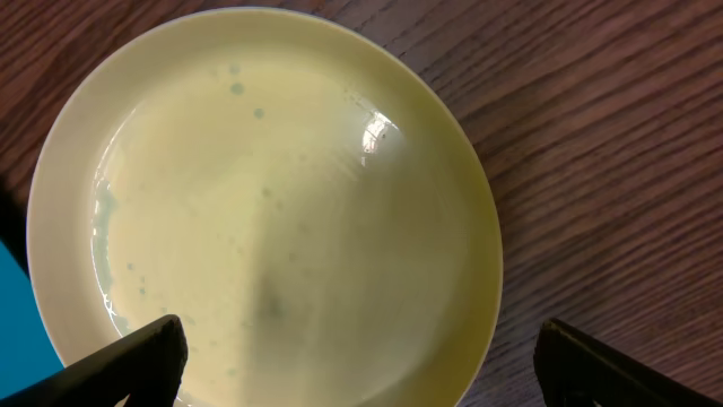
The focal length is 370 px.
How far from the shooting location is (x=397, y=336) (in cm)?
16.0

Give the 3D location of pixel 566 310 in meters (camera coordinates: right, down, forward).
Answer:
(0.088, 0.046, 0.154)

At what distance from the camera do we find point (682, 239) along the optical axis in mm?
145

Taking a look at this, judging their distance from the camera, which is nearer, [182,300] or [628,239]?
[628,239]

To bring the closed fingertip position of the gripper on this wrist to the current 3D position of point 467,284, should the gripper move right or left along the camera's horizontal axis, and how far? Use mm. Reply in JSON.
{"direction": "right", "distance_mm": 42}

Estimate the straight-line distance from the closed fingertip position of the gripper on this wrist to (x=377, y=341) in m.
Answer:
0.073

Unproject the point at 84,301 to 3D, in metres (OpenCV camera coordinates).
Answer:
(-0.120, 0.044, 0.160)

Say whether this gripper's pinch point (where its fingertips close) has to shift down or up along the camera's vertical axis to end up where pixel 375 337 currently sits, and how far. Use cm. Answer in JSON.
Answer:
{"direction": "down", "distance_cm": 2.5}

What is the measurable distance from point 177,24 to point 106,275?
114mm

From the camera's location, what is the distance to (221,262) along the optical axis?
16.5cm

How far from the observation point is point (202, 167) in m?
0.158

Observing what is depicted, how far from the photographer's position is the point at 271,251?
0.162 meters

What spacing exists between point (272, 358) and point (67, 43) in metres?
0.170

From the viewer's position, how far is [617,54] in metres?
0.140

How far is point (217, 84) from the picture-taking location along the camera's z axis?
147 millimetres

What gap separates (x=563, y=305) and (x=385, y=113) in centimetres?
10.9

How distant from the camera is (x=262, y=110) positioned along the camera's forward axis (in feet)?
0.493

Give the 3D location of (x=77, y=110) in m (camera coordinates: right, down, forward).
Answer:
(-0.107, -0.035, 0.139)

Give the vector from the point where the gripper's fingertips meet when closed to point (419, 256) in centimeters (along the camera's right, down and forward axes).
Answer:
(2.6, -1.2, 5.7)

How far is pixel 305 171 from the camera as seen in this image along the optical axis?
155mm

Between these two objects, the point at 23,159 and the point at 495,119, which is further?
the point at 23,159

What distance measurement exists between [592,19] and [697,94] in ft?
0.161

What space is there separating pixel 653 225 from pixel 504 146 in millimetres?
68

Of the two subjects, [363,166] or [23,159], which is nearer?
[363,166]

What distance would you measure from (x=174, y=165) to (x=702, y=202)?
0.216 metres
